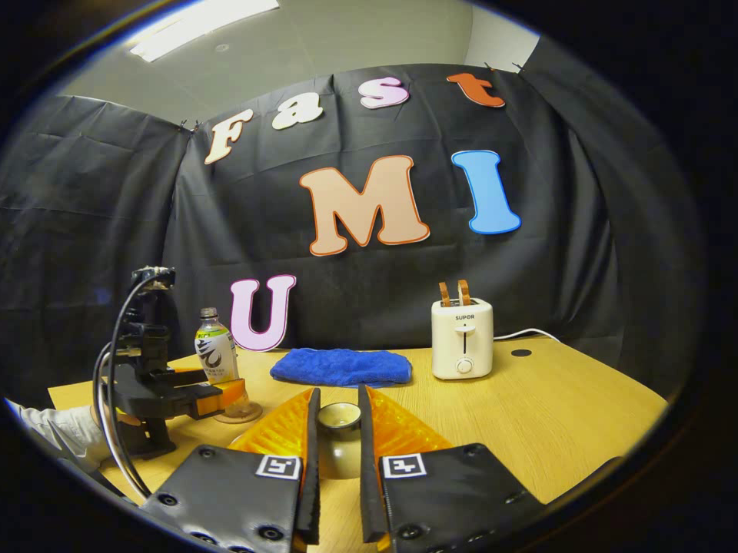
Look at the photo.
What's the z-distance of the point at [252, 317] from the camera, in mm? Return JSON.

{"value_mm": 798}

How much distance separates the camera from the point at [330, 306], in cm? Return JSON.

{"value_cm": 75.5}

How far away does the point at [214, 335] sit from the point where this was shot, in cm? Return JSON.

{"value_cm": 29.3}

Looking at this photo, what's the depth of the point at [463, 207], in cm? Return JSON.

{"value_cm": 64.4}

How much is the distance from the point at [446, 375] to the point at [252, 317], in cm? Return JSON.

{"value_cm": 67.9}

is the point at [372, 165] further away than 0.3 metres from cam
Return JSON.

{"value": true}

